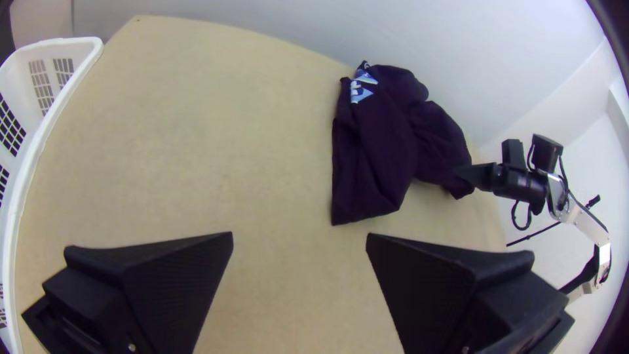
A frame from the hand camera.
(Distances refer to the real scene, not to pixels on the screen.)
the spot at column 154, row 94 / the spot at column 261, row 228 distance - 234 millimeters
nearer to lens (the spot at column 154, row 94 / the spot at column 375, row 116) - the spot at column 154, row 94
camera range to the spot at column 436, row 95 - 676 millimeters
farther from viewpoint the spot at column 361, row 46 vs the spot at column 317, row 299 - the spot at column 361, row 46
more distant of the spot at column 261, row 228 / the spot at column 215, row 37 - the spot at column 215, row 37
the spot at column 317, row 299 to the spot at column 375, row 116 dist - 274 millimeters
